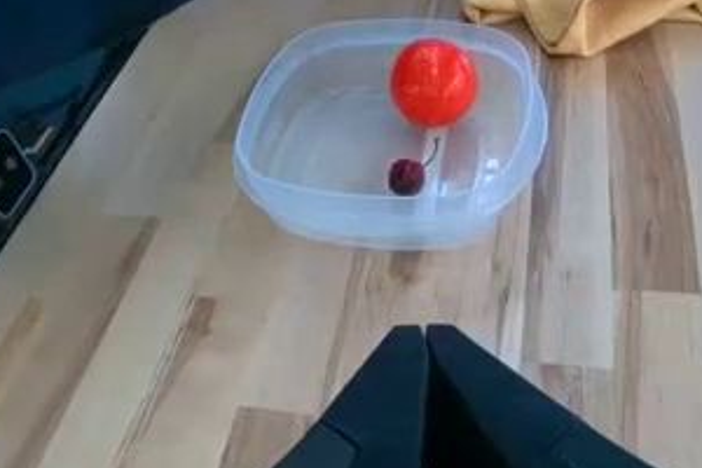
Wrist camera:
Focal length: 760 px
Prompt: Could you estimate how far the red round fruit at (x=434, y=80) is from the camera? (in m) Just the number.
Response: 0.456

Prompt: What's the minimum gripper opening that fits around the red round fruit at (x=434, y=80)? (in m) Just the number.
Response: 0.051

